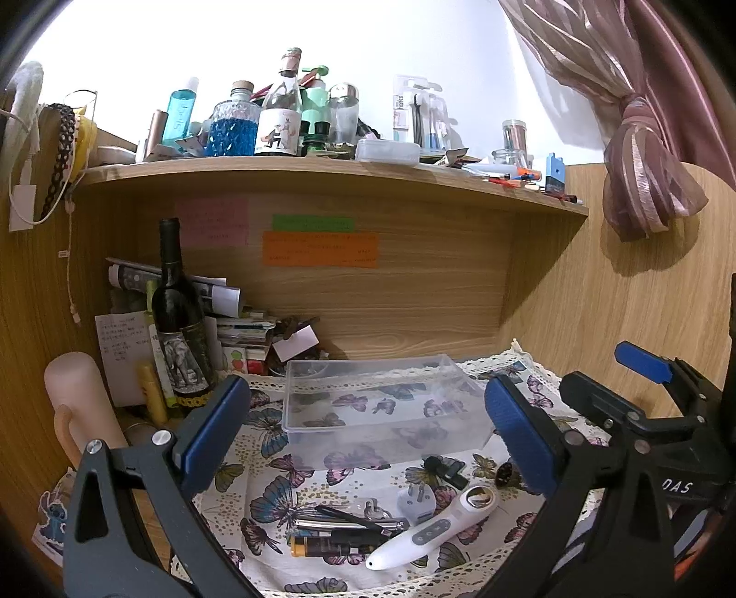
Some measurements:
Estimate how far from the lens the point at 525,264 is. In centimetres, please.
About 53.7 centimetres from the camera.
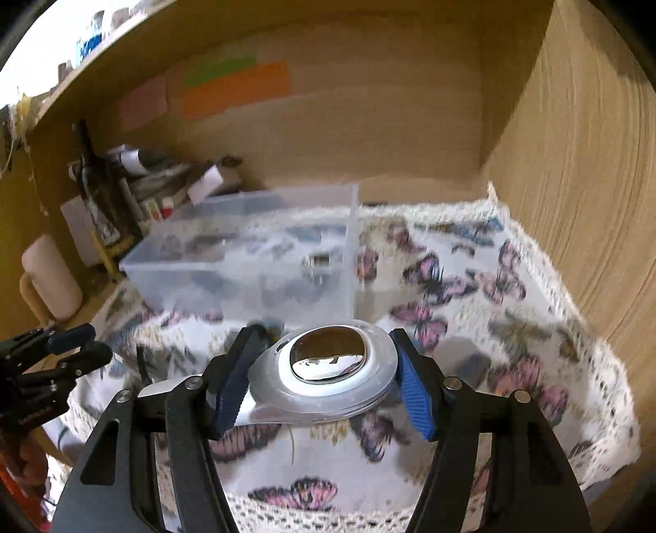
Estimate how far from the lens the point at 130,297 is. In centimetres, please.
About 29.0 centimetres from the camera.
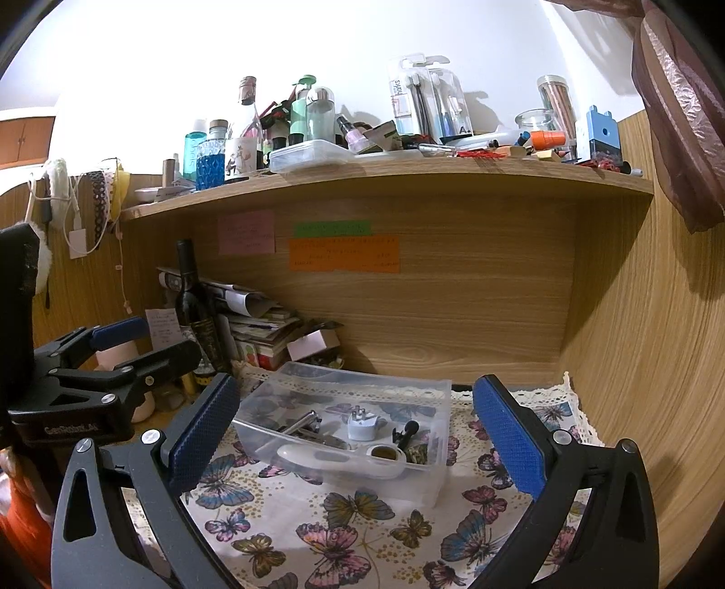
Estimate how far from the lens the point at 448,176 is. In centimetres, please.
About 23.4 centimetres from the camera.
